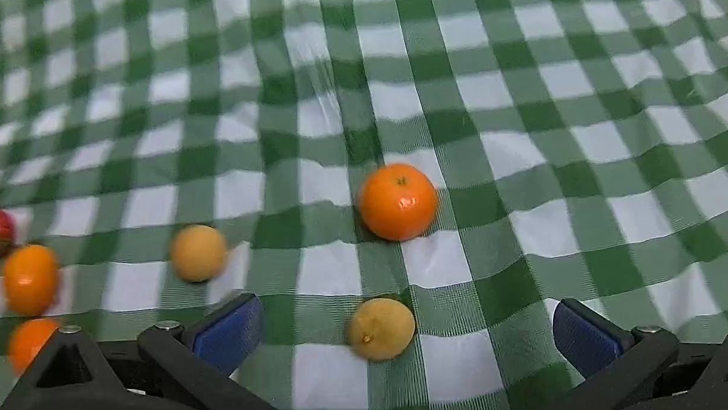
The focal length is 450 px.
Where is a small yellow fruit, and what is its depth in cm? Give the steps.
Position in the image: (381, 328)
Opposite edges: (361, 357), (399, 301)
Size in pixels = sqrt((399 - 361)**2 + (357 - 301)**2) = 68 px
Real size ~ 2.8 cm
Depth = focal length * real size / size in pixels = 450 * 2.8 / 68 = 18.5 cm
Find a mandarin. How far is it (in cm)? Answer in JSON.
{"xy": [396, 201], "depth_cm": 21.0}
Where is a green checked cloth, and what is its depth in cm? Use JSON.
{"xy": [474, 4], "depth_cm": 31.9}
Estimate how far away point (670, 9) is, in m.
0.308
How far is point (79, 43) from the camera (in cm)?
30.2
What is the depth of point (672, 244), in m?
0.205
